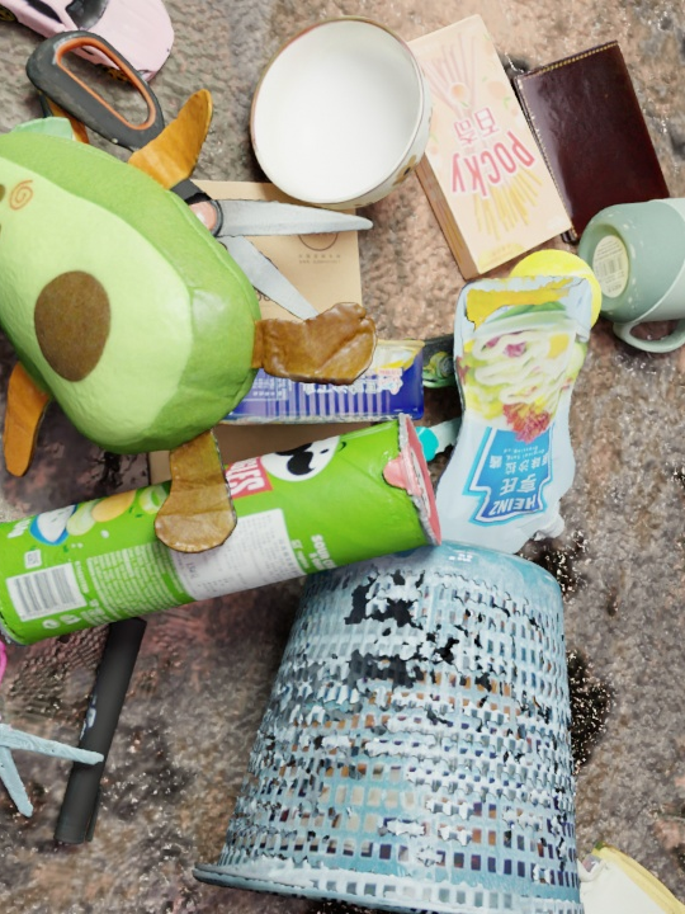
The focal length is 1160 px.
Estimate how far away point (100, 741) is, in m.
0.66
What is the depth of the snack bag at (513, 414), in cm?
75.2
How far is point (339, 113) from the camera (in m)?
0.69
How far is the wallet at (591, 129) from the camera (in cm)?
83.0
